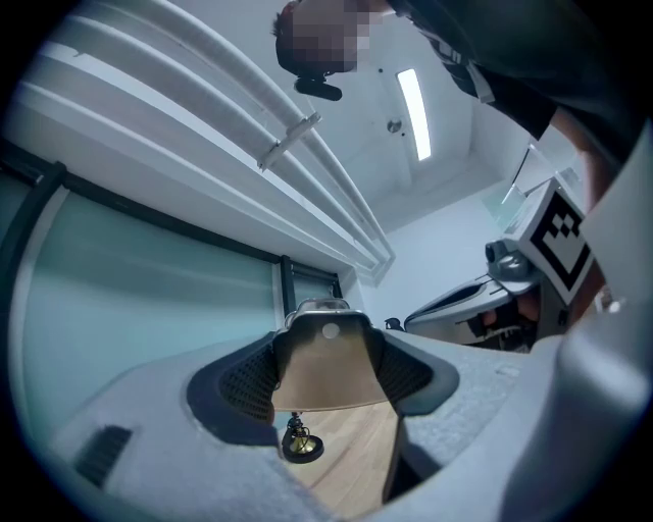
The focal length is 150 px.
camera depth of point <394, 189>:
287 centimeters
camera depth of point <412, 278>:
236 centimeters
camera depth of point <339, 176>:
93 centimeters
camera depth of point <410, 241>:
252 centimeters
